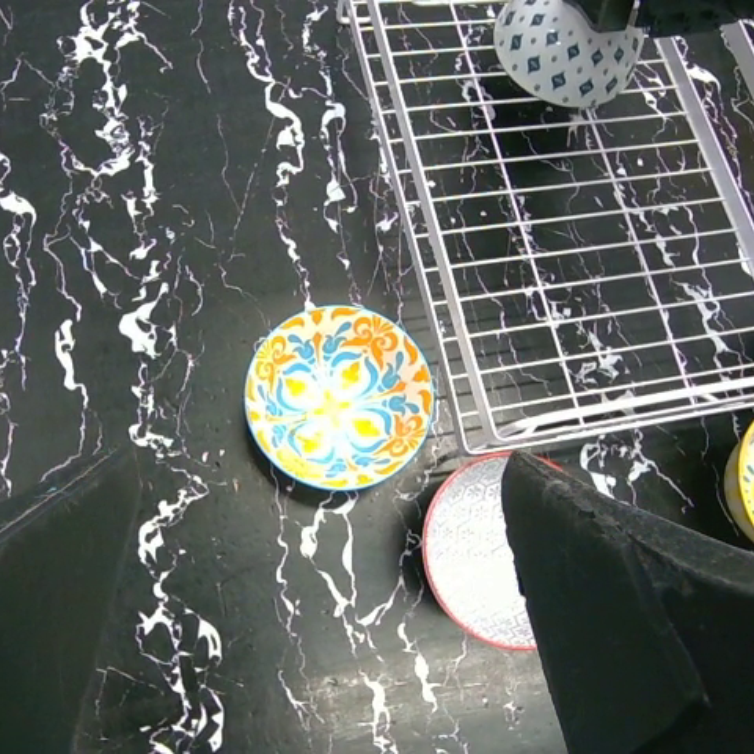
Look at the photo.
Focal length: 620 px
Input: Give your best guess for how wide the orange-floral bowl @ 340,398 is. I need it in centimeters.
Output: 12.0
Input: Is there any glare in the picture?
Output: Yes, bright glare on the floral dish.
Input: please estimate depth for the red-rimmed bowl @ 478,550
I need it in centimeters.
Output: 41.7
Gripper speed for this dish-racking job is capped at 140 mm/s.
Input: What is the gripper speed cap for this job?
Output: The gripper speed is capped at 140 mm/s.
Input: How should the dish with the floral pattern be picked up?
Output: Grip it gently by its rim and keep it steady while lifting, since it may be breakable.
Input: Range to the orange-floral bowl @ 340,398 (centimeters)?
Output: 43.7
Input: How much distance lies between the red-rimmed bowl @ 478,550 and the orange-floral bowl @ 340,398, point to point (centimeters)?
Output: 14.1
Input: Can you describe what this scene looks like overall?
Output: Several patterned dishes sit around a metal wire rack on a black surface with white marble-like veins. One has a colorful floral design, another has a red rim and is partly hidden by a dark gripper finger, and a yellow one is cut off at the right edge. A white dish with blue diamond shapes is at the top, over the rack.
